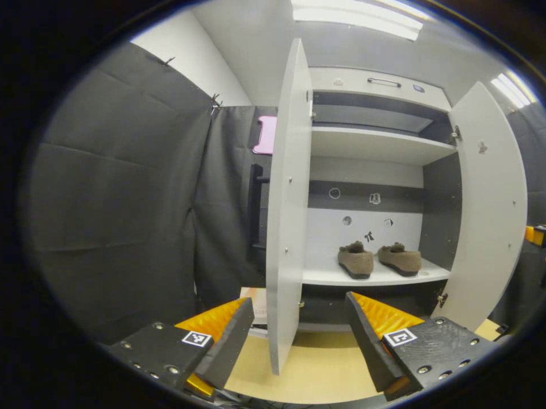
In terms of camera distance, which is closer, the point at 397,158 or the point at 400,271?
the point at 400,271

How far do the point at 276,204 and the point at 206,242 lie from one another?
1.03m

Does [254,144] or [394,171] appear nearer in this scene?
[394,171]

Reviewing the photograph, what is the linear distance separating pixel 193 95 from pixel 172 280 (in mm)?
1361

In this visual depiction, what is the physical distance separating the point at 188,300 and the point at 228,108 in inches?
59.80

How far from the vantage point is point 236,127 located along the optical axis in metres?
1.13

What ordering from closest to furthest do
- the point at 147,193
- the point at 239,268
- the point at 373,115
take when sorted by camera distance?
the point at 373,115 → the point at 147,193 → the point at 239,268

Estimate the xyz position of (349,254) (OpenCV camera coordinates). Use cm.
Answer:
(23.4, 17.9, 50.8)

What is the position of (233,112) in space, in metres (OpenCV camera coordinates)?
(-0.305, -0.744, 1.135)

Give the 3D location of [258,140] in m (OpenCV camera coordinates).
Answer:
(-0.107, -0.489, 1.147)

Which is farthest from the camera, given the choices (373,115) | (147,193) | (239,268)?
(239,268)

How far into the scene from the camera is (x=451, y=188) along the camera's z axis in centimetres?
41.8

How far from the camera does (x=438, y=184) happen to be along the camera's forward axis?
0.49 metres

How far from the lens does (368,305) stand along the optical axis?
4.46 inches

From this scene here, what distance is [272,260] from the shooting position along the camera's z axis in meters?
0.22

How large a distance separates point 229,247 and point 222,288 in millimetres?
358

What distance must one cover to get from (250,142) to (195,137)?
38.1 centimetres

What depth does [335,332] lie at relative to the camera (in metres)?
0.47

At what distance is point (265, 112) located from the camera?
3.795 ft

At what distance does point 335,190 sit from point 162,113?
1057 millimetres

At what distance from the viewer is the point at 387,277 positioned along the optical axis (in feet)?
1.41

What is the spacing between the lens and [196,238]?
1119 millimetres

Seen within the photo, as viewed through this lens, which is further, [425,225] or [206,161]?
[206,161]
